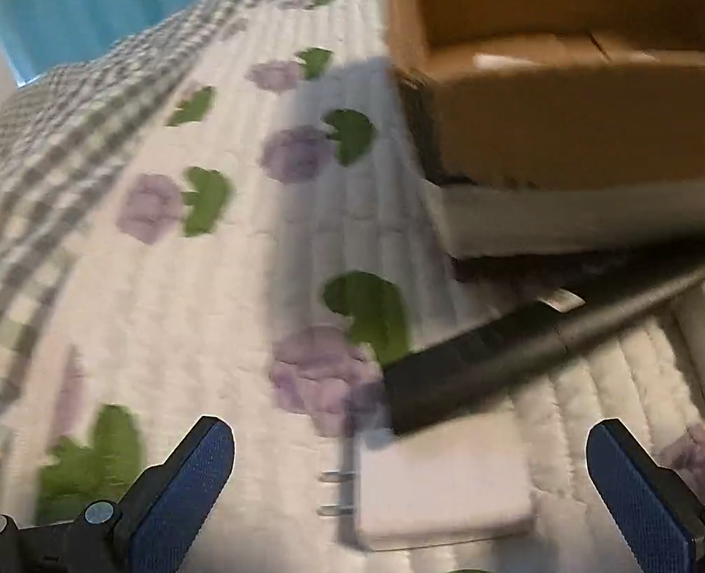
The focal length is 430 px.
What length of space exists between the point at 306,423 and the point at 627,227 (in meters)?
0.134

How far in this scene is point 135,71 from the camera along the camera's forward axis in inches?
13.15

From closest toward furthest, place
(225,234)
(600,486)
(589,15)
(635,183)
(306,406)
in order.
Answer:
(600,486)
(635,183)
(306,406)
(225,234)
(589,15)

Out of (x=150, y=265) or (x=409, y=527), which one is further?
(x=150, y=265)

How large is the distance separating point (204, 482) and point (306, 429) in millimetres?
61

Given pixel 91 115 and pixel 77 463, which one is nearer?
pixel 77 463

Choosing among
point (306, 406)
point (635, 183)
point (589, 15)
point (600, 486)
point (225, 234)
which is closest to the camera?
point (600, 486)

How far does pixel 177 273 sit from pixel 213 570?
0.368 ft

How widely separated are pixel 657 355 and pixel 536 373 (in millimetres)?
60

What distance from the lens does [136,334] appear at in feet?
0.447

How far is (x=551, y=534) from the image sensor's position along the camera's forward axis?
0.111m

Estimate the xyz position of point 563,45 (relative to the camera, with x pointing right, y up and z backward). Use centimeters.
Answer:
(13.3, 16.2, -22.6)

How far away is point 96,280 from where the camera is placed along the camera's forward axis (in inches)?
5.56

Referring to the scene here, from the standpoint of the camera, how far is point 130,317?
0.458 feet

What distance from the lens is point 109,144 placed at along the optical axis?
209 millimetres

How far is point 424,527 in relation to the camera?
0.111 metres

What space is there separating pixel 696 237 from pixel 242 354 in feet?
0.607

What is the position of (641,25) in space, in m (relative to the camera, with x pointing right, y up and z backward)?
(0.196, 0.191, -0.211)

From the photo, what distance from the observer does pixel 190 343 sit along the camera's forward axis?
149mm

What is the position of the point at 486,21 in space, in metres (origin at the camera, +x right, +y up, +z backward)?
(0.081, 0.174, -0.232)

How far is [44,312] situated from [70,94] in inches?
12.66

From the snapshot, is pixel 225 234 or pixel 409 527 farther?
pixel 225 234

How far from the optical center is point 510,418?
12.8 centimetres
